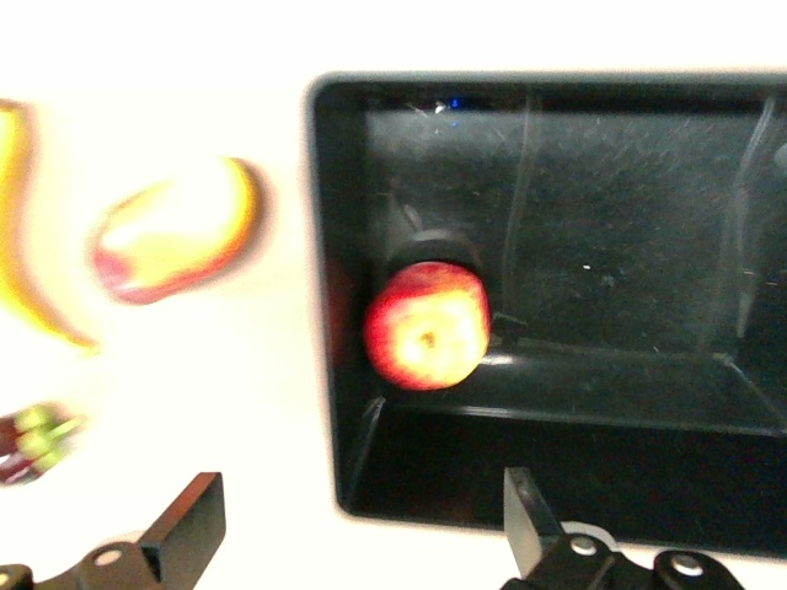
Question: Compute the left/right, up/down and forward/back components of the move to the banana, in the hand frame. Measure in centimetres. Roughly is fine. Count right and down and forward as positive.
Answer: -27, -5, 19

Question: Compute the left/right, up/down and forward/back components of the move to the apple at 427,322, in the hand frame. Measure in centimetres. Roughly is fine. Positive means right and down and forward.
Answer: 3, -4, 11

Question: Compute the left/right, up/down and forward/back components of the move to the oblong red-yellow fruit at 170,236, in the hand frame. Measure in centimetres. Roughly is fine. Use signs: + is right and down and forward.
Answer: -12, -9, 11

